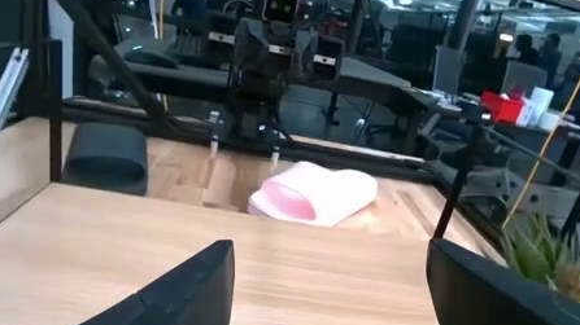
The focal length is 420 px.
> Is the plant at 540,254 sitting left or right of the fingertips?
right
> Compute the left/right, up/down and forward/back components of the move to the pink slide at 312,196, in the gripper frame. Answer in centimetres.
right by 0.7 centimetres, down by 13.8 centimetres and forward by 38.2 centimetres
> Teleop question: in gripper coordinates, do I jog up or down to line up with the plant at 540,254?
down
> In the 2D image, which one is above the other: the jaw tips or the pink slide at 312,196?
the pink slide at 312,196
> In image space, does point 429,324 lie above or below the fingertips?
below
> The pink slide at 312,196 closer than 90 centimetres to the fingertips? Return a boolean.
true
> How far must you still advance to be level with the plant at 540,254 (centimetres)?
21.9 centimetres
